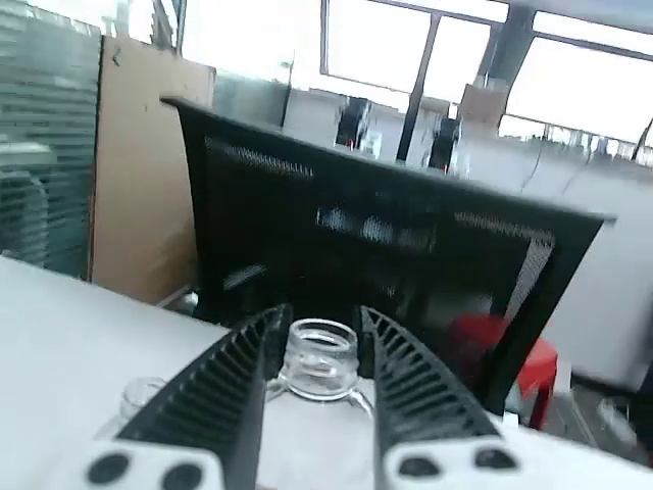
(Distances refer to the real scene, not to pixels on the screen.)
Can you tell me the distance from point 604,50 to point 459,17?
59.2cm

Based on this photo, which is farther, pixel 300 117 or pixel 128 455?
pixel 300 117

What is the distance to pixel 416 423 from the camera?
84mm

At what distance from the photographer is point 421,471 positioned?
71mm

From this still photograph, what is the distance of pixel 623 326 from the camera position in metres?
1.968

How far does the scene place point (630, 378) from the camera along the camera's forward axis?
2016 millimetres

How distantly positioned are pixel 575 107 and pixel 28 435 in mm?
2155

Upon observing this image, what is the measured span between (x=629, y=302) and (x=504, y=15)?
1303 millimetres

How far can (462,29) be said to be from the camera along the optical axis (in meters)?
1.956

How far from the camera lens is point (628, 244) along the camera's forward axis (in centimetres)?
189.6

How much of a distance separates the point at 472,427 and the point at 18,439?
31.0 cm

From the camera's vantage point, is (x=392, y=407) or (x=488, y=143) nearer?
(x=392, y=407)

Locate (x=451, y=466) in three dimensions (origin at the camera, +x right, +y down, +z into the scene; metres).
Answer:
(0.018, 0.034, 0.071)

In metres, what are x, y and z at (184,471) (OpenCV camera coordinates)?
(-0.023, 0.034, 0.071)

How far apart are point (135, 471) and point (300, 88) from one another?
2.284 m

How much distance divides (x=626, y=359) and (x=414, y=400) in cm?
232.6

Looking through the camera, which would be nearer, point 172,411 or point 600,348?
point 172,411

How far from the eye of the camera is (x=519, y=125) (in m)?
2.000

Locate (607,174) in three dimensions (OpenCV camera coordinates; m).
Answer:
(1.107, -0.290, 1.881)

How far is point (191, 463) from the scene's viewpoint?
7.2 centimetres

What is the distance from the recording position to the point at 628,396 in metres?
2.014
